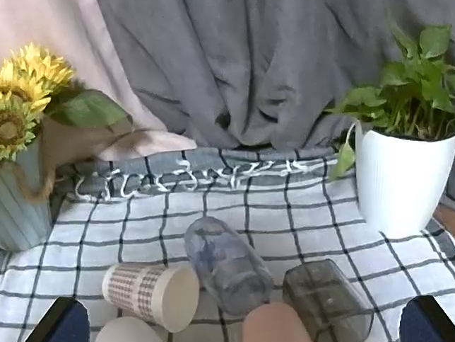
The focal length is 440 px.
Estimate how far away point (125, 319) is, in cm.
40.7
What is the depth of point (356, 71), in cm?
67.9
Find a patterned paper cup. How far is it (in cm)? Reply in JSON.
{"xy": [160, 294], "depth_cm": 42.8}
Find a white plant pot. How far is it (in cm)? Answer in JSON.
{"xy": [400, 176], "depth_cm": 52.2}
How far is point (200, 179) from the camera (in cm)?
70.1
